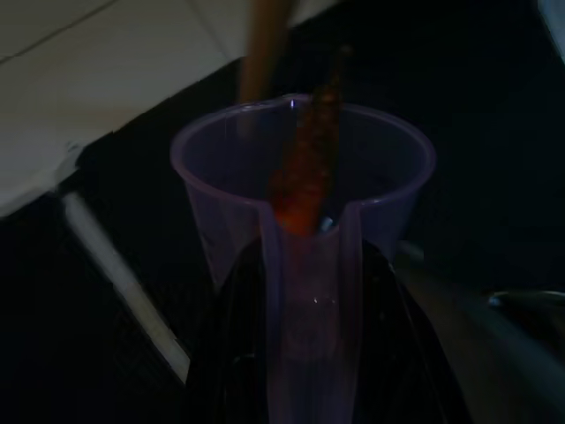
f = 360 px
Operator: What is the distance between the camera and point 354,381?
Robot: 0.082 m
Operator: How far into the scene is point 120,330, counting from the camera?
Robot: 0.419 m
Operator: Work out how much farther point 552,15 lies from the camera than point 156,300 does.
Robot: 0.166 m
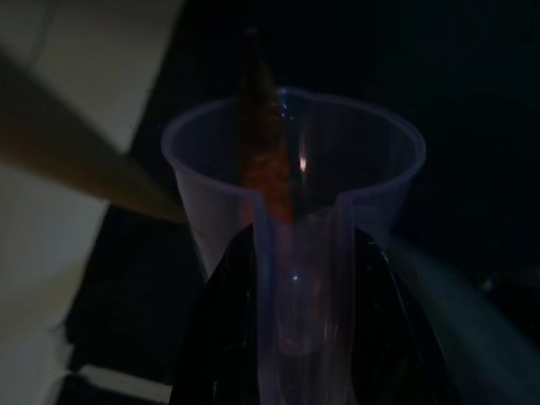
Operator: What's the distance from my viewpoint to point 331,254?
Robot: 0.093 m
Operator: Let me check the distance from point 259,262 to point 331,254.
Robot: 0.019 m
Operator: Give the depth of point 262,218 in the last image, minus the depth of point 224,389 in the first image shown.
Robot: 0.038 m
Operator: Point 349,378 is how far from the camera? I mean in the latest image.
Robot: 0.080 m
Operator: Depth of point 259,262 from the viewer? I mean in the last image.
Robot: 0.086 m
